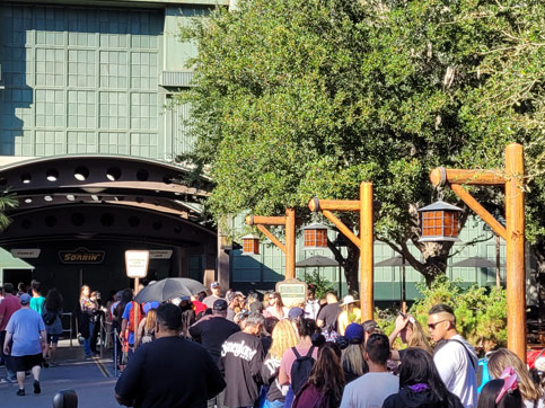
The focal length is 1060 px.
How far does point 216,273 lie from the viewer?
1377 inches

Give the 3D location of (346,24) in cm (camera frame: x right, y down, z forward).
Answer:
(143, -346, 2031)

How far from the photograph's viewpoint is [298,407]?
7.08 metres

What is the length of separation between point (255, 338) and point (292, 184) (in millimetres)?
10824

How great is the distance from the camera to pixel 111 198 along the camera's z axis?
3216cm

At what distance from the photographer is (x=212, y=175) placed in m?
29.1

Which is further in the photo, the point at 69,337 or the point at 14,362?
the point at 69,337

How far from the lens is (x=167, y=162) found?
3119 centimetres

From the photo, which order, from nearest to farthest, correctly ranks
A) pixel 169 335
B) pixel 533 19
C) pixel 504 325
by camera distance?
pixel 169 335
pixel 533 19
pixel 504 325

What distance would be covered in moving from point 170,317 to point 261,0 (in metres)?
18.1

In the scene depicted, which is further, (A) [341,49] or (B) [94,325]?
(B) [94,325]

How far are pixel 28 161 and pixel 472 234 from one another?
48.7 feet

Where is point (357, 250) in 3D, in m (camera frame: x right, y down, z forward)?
(2.27, 1.26, 28.44)

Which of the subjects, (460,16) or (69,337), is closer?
(460,16)

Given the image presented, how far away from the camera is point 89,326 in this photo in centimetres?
2698

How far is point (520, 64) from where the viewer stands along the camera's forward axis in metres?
13.0

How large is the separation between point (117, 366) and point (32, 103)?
15535 millimetres

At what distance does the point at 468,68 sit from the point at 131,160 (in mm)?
12930

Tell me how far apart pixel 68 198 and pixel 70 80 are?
5843 millimetres

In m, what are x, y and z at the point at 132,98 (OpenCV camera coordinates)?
(-4.84, -3.65, 36.37)

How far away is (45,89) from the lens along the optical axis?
3545 centimetres

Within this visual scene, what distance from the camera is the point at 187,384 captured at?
22.9 feet

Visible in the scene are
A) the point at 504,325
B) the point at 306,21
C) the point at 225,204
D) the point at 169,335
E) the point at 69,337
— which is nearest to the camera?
the point at 169,335
